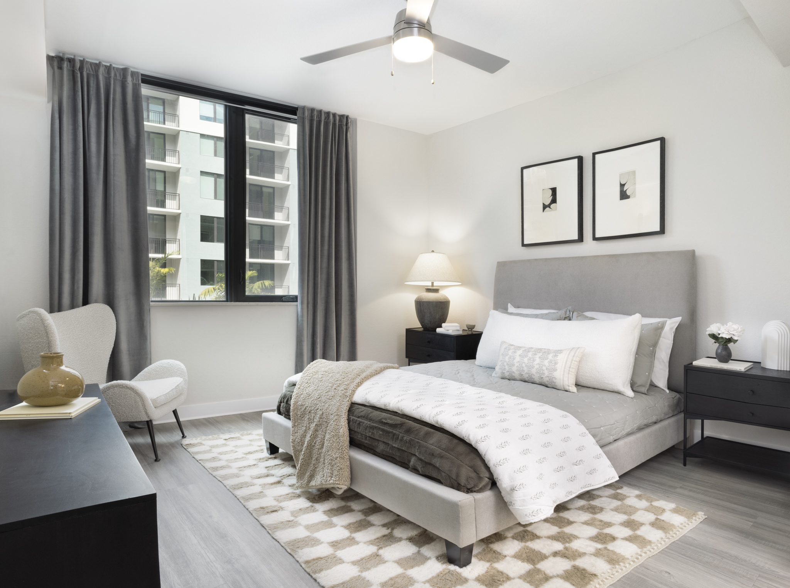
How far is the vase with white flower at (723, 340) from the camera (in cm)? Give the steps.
Opposite edges: (725, 324), (725, 363)
Actual size ≈ 21.8 cm
Size in pixels = 363 - 324 = 39 px
Focal length ≈ 490 px
Distance = focal length * actual size / size in pixels = 490 * 21.8 / 39 = 273.9 cm
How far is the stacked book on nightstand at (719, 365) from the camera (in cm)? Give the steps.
Opposite edges: (694, 360), (750, 367)
Actual size ≈ 31.1 cm
Size in pixels = sqrt((750 - 694)^2 + (367 - 360)^2) = 56 px
Distance = focal length * actual size / size in pixels = 490 * 31.1 / 56 = 272.1 cm
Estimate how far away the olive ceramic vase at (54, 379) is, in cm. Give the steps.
Opposite edges: (17, 385), (84, 385)
Actual size ≈ 19.6 cm
Size in pixels = 84 - 17 = 67 px
Distance = focal length * actual size / size in pixels = 490 * 19.6 / 67 = 143.3 cm
